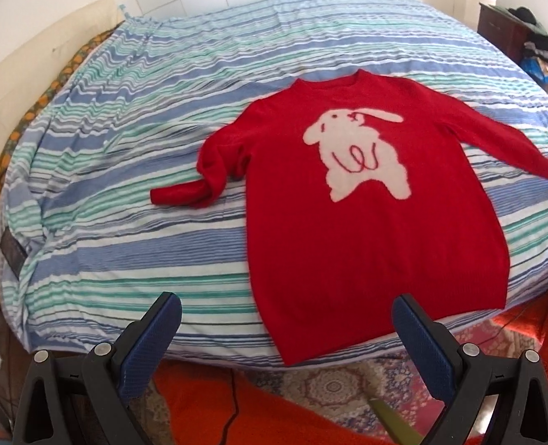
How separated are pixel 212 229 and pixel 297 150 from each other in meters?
0.18

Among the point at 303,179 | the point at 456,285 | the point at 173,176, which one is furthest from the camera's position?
the point at 173,176

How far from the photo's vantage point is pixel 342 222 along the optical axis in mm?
304

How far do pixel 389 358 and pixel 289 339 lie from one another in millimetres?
518

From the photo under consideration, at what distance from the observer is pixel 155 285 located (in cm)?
31.5

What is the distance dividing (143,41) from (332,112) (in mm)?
1030

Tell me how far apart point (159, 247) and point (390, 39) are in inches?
31.94

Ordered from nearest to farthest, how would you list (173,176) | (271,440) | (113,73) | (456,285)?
(271,440)
(456,285)
(173,176)
(113,73)

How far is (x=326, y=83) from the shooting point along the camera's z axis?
472mm

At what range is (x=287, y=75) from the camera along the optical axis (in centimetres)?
52.5

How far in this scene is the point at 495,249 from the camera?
0.768 feet

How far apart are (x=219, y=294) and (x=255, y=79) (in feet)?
1.62

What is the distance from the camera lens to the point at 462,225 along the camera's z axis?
0.861 feet

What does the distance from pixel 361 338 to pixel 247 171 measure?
28.0 centimetres

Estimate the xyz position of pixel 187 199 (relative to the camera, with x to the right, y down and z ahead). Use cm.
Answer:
(-13.0, -3.5, 36.7)

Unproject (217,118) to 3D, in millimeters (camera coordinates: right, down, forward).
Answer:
(-120, -216, 491)

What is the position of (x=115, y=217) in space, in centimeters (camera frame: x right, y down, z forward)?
(-29.5, -0.8, 40.5)

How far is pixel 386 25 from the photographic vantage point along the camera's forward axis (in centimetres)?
63.0

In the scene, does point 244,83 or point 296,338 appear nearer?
point 296,338

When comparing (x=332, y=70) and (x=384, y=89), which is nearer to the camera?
(x=384, y=89)

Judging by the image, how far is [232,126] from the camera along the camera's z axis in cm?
45.5

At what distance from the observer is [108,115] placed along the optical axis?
0.59 metres

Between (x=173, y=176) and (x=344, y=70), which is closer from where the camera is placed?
(x=173, y=176)
